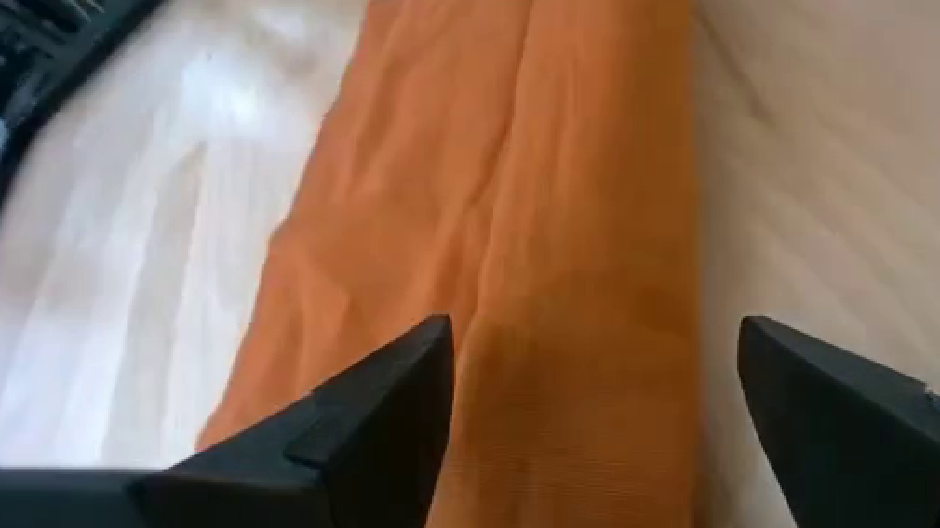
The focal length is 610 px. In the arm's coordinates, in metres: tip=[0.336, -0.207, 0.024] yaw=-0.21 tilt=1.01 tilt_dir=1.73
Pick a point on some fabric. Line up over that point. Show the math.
Fabric: at (557, 19)
Going straight down, the gripper lands at: (641, 387)
Offset right in the image ≈ -0.009 m
Offset up in the image ≈ 0.109 m
Image right, in the arm's axes = (cos(yaw), sin(yaw)) = (cos(-0.21), sin(-0.21)) = (0.978, -0.208)
Image up, in the arm's axes = (-sin(yaw), cos(yaw)) = (0.208, 0.978)
Move = offset right · image right + offset up · image up = -0.009 · (0.978, -0.208) + 0.109 · (0.208, 0.978) = (0.014, 0.108) m
Goal = tip + move = (0.336, -0.207) + (0.014, 0.108) = (0.350, -0.099) m
Length of the move = √(0.014² + 0.108²) = 0.109 m
Lined up before moving (within 0.02 m)? 0.109 ≥ 0.02, so no
